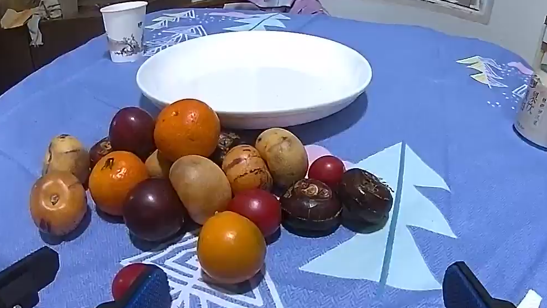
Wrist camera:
With the gripper fingers opening to 3 inches, is the dark purple fruit at (310, 206) too wide to fit between them? Write 1 for yes and 0 for no. 0
Looking at the frame, which way is the white paper cup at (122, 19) from the white plate at (261, 78), up or down? up
Horizontally in the photo, is the path from the white paper cup to the dark purple fruit at (310, 206) to the right or to the left? right
To get to the white plate at (261, 78), must the white paper cup move right or left in the picture? right
